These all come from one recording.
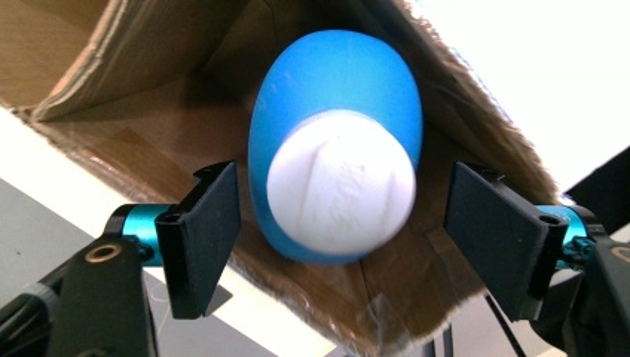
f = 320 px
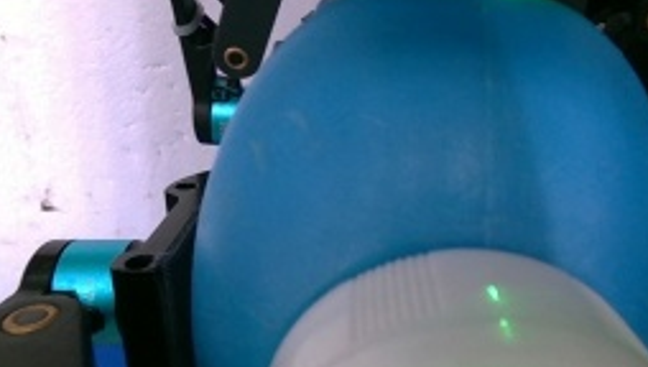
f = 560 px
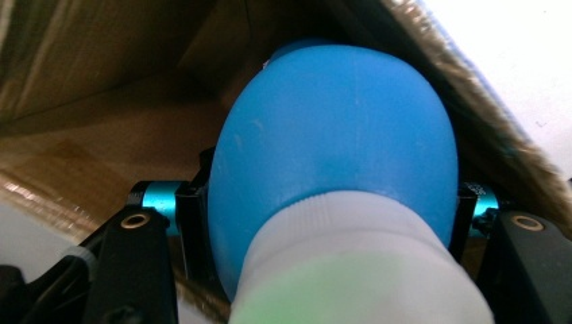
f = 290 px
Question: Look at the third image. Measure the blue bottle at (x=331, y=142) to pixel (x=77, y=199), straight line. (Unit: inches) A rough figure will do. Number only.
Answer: 3

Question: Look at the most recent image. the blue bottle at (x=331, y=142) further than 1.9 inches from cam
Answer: yep

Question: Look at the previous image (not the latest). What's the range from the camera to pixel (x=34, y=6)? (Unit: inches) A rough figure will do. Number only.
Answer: 11

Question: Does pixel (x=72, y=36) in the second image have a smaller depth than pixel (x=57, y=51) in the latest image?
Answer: nope

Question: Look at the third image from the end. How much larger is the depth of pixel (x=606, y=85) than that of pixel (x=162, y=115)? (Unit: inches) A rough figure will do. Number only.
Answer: 3

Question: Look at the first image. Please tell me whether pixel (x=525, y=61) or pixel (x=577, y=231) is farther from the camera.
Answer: pixel (x=525, y=61)

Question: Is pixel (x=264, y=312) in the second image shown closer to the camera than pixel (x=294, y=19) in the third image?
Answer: yep

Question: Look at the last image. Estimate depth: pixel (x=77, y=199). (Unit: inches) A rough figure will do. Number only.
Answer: 4

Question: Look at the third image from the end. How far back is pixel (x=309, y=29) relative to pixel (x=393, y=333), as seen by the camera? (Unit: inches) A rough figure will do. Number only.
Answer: 4

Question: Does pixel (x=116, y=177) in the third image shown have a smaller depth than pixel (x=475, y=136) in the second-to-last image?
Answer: nope

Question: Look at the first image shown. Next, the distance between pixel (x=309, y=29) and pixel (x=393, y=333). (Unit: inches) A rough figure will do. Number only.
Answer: 8

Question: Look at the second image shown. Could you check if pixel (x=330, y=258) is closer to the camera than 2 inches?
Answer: nope

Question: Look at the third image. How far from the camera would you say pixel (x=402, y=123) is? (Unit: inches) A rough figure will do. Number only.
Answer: 3

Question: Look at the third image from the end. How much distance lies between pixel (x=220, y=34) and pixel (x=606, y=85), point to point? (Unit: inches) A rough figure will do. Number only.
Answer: 12

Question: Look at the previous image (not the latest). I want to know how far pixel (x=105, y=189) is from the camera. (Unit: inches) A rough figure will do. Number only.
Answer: 12

